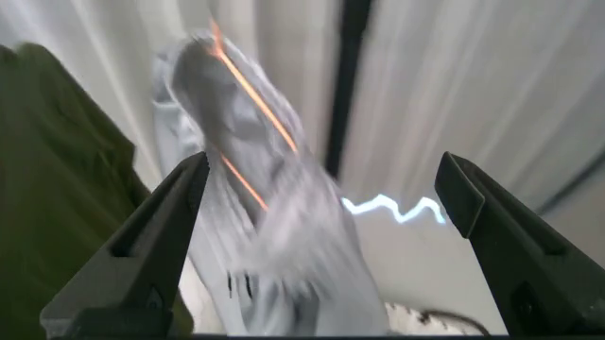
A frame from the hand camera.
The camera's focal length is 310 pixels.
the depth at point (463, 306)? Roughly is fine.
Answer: 116 centimetres
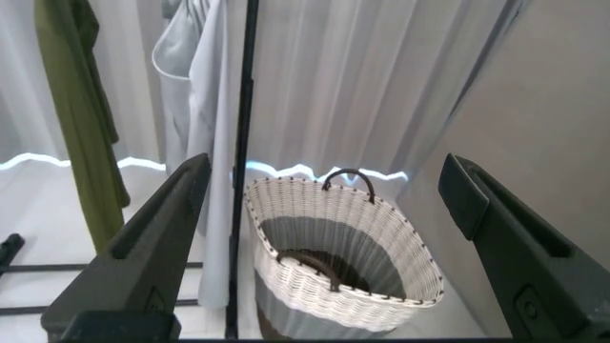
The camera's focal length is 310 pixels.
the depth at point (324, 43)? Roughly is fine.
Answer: 125 centimetres
